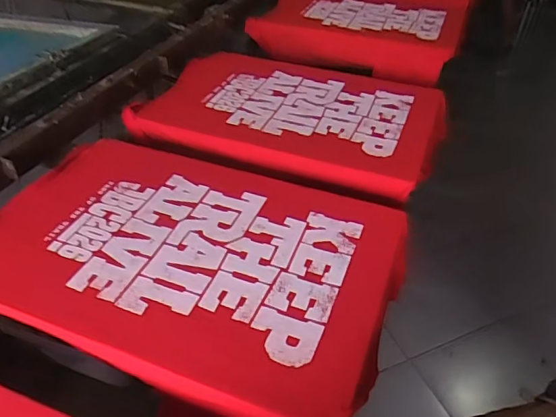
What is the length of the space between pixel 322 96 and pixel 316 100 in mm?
22

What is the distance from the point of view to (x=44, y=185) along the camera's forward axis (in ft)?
2.73

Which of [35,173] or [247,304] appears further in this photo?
[35,173]

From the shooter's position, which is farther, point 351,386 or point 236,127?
point 236,127

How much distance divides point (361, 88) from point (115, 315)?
2.401 feet

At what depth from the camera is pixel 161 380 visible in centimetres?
57.4

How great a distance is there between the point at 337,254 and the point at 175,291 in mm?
238

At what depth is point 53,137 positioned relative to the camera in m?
0.89

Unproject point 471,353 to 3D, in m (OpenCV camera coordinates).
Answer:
(0.664, 0.498, 1.612)

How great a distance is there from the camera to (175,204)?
769 mm

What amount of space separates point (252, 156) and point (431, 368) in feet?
3.59

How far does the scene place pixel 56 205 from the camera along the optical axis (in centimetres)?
78.2

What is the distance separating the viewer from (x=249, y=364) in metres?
0.55

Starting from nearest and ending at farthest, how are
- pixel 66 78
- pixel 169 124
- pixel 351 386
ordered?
pixel 351 386
pixel 169 124
pixel 66 78

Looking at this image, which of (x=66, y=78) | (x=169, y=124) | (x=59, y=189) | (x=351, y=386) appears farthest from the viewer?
(x=66, y=78)

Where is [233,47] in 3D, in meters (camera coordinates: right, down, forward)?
(-0.130, -0.466, 1.364)

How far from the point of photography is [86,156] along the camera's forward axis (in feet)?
2.85

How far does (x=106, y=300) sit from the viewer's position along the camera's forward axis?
624mm

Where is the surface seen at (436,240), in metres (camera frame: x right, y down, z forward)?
(0.607, 0.122, 1.797)

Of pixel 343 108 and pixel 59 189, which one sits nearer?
pixel 59 189

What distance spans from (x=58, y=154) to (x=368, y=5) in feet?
3.29

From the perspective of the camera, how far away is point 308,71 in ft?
3.76

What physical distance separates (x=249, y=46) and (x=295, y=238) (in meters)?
0.82
